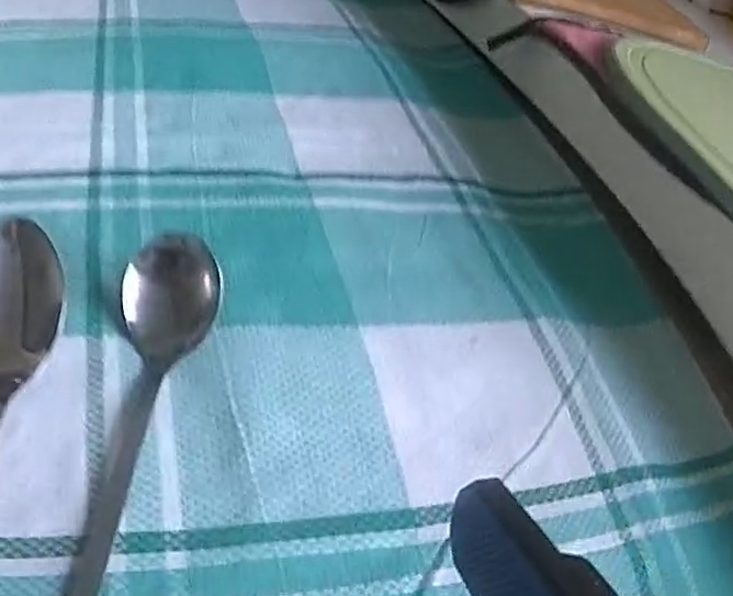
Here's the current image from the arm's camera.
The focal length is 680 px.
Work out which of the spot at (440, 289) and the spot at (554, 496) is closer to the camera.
The spot at (554, 496).
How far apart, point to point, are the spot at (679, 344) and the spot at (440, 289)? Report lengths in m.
0.133 m.
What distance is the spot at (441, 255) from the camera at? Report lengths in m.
0.306 m.
